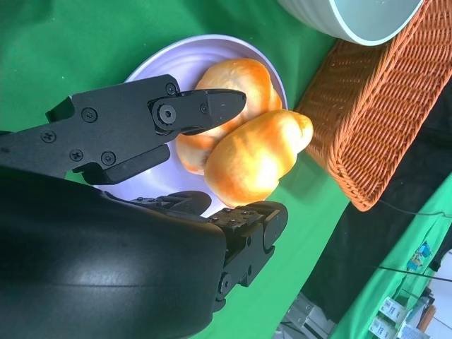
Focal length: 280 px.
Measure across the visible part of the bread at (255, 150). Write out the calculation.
Actual size ≈ 5.0 cm
Endpoints: (235, 130), (281, 176)
Size in pixels = √((281 - 235)² + (176 - 130)²) = 65 px
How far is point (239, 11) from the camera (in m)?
0.23
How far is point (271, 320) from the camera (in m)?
0.48
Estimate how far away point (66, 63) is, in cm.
16.9
